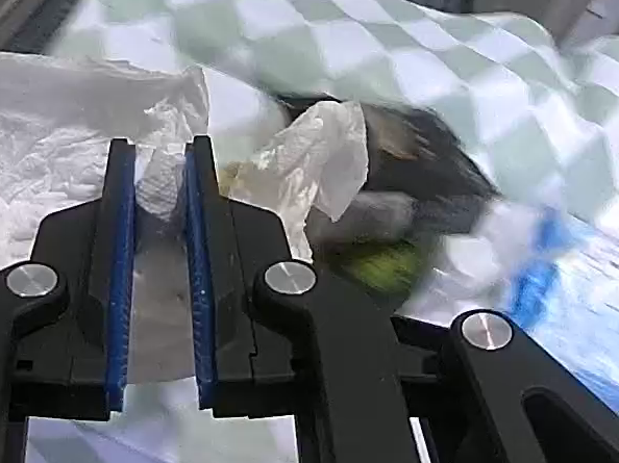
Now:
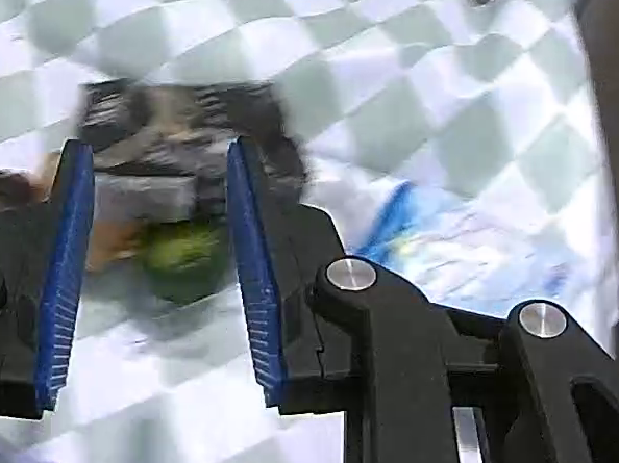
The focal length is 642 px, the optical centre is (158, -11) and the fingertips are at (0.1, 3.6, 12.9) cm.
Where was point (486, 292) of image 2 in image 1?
out of view
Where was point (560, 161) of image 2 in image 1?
out of view
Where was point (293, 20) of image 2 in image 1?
[426, 52]
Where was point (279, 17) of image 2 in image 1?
[414, 48]
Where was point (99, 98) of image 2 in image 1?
[296, 111]
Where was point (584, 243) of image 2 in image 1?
out of view
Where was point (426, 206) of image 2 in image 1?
[574, 230]
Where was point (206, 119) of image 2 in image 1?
[414, 140]
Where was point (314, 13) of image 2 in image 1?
[439, 47]
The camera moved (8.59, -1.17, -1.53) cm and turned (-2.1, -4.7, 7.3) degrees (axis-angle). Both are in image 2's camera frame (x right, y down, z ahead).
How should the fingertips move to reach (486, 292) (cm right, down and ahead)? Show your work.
Same point in image 1: out of view, so can't triangulate
Depth ≈ 15.8 cm
Right of the camera ≈ 9.8 cm
Down from the camera ≈ 9.1 cm
From the fingertips = (right, down, depth) − fingertips = (9.8, 9.1, 15.8) − (0.1, 3.6, 12.9) = (9.7, 5.5, 2.9) cm
Would closing now pinch that exact spot? no
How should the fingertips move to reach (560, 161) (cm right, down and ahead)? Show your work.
Same point in image 1: out of view, so can't triangulate
Depth ≈ 20.2 cm
Right of the camera ≈ 15.2 cm
Down from the camera ≈ 6.5 cm
From the fingertips = (right, down, depth) − fingertips = (15.2, 6.5, 20.2) − (0.1, 3.6, 12.9) = (15.1, 2.9, 7.3) cm
Would closing now pinch that exact spot? no
